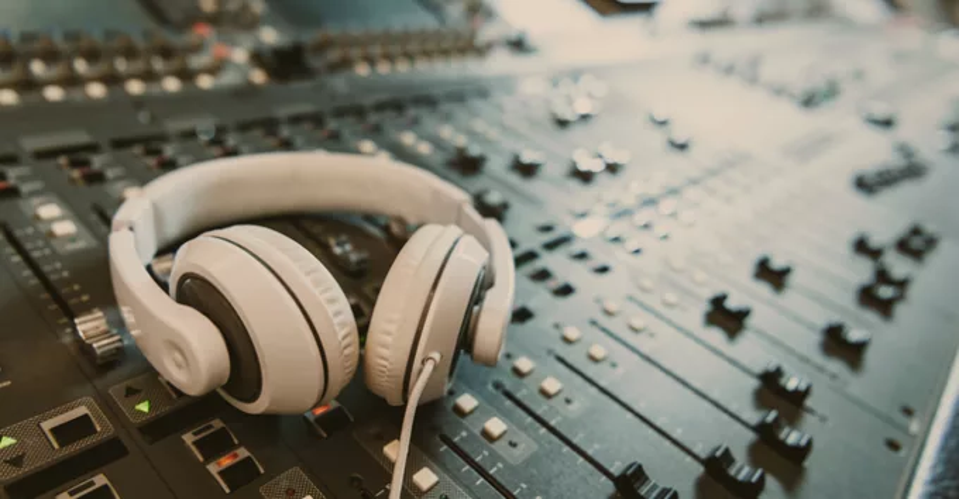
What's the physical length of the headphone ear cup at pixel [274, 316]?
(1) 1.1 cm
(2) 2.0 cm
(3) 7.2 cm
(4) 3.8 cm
3

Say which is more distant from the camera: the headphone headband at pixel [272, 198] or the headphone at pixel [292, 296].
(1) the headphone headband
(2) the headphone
1

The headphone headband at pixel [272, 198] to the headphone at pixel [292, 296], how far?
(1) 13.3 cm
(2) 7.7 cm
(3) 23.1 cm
1

